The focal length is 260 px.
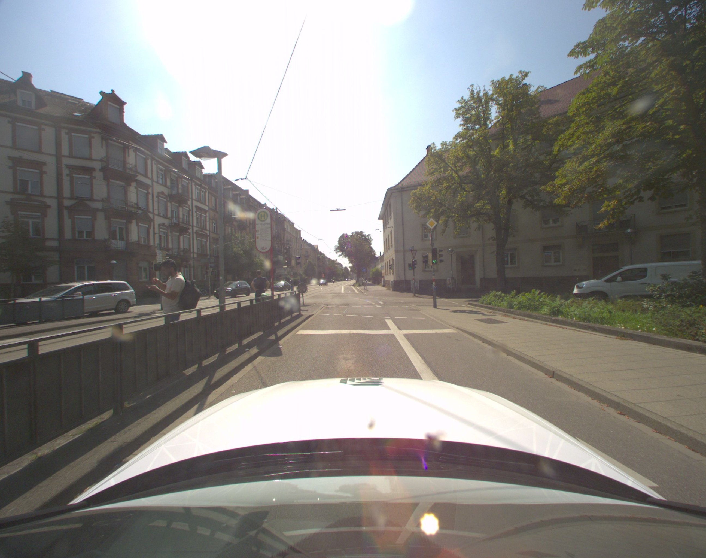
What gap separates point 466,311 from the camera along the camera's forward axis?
1163 centimetres

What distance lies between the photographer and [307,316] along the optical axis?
1036 cm

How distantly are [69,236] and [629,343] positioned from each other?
1407 inches

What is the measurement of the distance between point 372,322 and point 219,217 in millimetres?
5990

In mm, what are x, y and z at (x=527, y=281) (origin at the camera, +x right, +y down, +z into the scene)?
(13997, 305, 21830)

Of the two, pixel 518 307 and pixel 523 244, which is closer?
pixel 518 307

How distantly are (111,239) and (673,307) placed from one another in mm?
34207

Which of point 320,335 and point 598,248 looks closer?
point 320,335

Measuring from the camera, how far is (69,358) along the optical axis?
5.52 metres

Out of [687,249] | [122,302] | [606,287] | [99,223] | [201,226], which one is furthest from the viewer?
[201,226]

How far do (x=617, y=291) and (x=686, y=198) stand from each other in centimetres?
1193

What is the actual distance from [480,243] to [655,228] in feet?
34.8

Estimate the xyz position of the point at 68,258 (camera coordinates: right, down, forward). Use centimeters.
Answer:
(-2523, -167, 2304)

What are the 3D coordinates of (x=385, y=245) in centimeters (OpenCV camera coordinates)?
(374, -425, 3547)

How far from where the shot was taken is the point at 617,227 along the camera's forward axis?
18.0m

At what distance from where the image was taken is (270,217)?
820 cm

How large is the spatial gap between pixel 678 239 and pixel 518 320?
679 inches

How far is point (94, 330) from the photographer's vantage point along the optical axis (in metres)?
8.98

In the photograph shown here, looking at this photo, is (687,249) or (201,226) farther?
(201,226)

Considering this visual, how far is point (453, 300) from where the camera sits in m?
16.4

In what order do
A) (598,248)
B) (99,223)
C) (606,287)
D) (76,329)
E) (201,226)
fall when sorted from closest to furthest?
(76,329) < (606,287) < (598,248) < (99,223) < (201,226)

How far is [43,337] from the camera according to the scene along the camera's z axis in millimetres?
7946

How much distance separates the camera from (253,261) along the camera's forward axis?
134ft
